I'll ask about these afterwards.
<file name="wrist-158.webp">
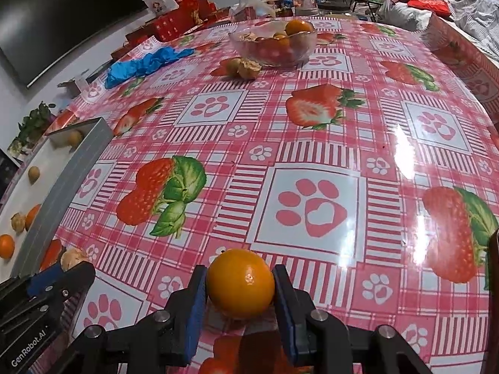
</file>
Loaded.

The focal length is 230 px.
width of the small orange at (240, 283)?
3.1 cm

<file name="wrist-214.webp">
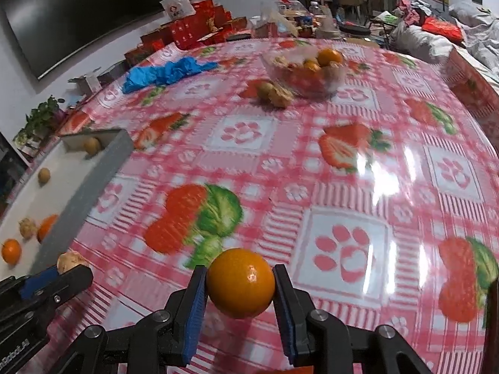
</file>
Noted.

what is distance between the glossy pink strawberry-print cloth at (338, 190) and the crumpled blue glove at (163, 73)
46.3 cm

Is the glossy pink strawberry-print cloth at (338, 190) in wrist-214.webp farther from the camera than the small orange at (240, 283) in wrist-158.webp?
yes

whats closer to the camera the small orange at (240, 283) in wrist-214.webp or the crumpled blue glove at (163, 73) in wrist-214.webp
the small orange

